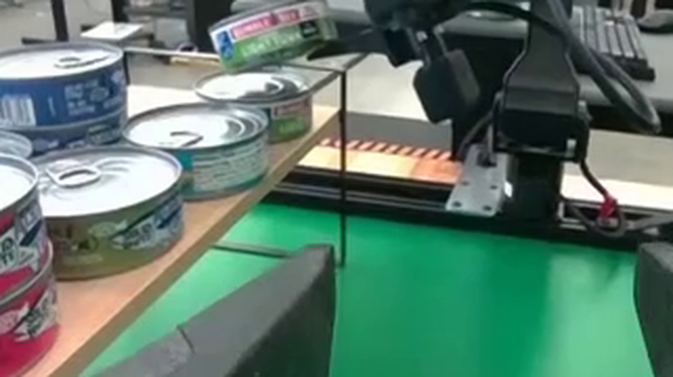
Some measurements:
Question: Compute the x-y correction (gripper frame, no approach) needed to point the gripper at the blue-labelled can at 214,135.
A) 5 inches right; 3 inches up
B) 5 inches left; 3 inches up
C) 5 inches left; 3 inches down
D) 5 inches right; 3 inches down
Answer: C)

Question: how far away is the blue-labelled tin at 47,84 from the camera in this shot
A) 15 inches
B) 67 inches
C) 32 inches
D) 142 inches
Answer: A)

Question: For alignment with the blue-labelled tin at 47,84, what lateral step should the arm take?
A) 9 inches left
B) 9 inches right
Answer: A)

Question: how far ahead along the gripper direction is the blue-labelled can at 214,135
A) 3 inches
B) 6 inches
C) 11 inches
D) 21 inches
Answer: C)

